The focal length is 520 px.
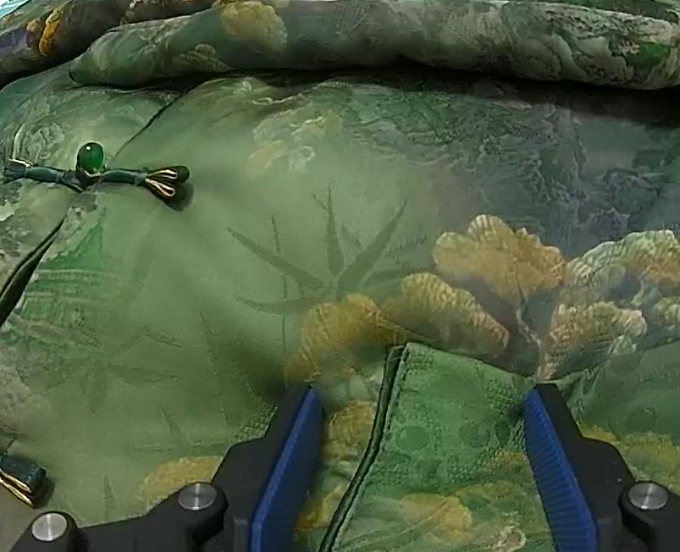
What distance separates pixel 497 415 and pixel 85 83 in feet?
0.678

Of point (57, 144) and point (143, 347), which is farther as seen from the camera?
point (57, 144)

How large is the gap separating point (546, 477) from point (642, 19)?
14.3cm

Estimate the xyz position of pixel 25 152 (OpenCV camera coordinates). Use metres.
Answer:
(-0.120, -0.044, 0.166)

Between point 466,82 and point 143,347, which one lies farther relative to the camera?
point 466,82

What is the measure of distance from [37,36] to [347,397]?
25.7 centimetres

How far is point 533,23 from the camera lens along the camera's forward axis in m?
0.144

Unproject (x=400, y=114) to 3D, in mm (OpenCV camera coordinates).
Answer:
(17, -48, 150)

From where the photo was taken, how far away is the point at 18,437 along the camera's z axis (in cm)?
10.3

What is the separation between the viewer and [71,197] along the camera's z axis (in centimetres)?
14.5

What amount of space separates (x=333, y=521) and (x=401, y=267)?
0.059 m

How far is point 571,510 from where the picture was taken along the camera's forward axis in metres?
0.072

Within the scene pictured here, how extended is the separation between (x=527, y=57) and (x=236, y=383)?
128 millimetres

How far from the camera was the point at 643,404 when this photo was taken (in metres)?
0.096

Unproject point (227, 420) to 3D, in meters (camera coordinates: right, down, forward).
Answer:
(-0.025, 0.031, 0.110)

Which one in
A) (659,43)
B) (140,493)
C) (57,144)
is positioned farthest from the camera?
(57,144)

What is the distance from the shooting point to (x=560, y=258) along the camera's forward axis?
11.9 centimetres

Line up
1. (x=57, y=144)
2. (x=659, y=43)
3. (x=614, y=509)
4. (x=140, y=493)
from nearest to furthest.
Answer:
(x=614, y=509) → (x=140, y=493) → (x=659, y=43) → (x=57, y=144)

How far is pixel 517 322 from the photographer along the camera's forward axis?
113 mm

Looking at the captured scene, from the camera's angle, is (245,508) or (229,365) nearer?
(245,508)

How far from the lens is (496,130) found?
0.143 meters

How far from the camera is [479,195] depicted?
130 mm

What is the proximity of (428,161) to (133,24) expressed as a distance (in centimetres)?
15.4
